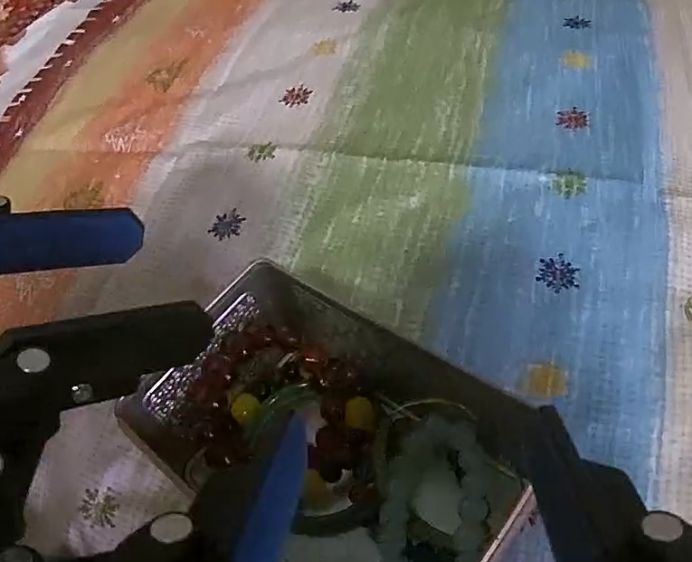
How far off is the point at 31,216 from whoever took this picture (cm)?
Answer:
14.3 cm.
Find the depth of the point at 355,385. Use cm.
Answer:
24.5 cm.
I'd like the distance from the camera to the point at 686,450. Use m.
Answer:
0.206 m.
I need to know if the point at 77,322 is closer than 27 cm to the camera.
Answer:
Yes.
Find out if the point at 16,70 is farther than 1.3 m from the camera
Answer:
No.
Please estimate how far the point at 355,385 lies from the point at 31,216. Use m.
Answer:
0.155 m.
